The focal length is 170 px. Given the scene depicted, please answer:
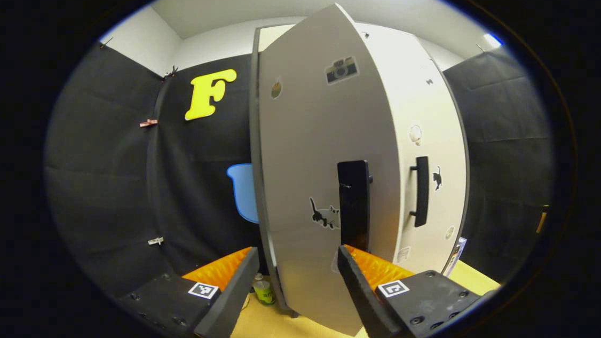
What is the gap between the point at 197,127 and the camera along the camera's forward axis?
0.713m

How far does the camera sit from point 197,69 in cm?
70.9

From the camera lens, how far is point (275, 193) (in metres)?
0.328

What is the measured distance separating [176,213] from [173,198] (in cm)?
8.9

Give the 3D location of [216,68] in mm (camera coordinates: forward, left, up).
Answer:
(717, 468, 648)

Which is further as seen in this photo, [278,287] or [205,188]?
[205,188]

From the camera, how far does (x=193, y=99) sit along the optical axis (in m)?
0.708

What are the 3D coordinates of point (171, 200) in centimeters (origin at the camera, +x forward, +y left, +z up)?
(69.2, 67.5, -18.8)

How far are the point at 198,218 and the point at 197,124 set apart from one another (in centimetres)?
53.6

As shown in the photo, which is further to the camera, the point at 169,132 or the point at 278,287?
the point at 169,132

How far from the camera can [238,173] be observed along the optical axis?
2.397 feet

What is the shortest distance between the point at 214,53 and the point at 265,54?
767mm

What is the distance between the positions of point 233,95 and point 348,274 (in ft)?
2.882

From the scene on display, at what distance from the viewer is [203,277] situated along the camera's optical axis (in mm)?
73

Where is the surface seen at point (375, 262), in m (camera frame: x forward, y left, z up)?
(0.100, -0.056, -0.079)

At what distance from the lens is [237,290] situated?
7.4 cm

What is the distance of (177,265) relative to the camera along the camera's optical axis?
25.88 inches

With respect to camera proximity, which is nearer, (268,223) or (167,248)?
(268,223)

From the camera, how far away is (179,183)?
27.65 inches

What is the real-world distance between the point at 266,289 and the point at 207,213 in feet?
1.600

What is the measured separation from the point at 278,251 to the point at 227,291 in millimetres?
301
